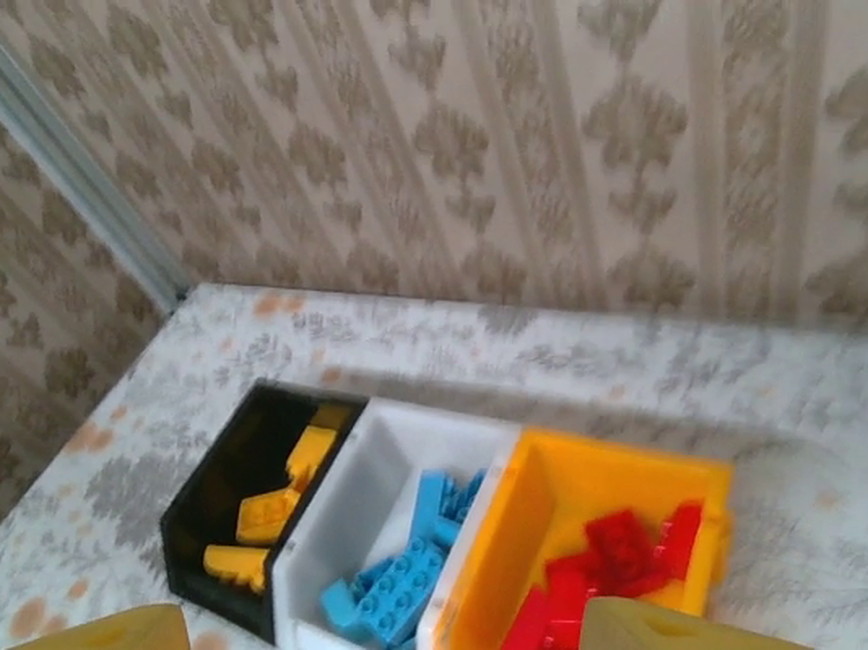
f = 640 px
The off-center distance of the orange bin at <564, 480> from the gripper centerline is 12 cm right.
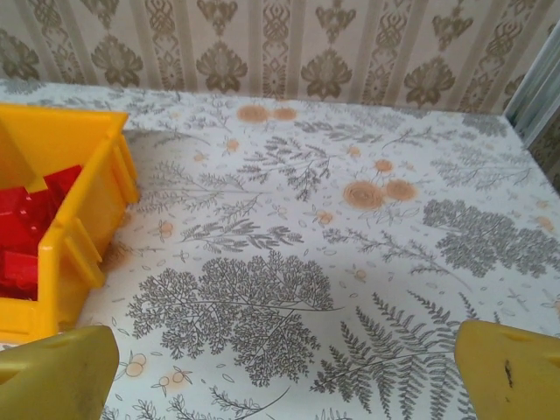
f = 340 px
The off-center distance of the orange bin at <44, 140> from the gripper centerline is 21 cm left.
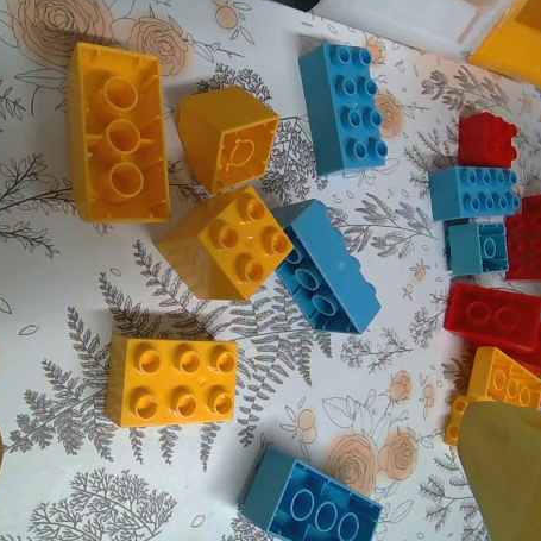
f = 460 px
The off-center distance of the blue brick at <339, 88> from the gripper centerline is 6 cm right.
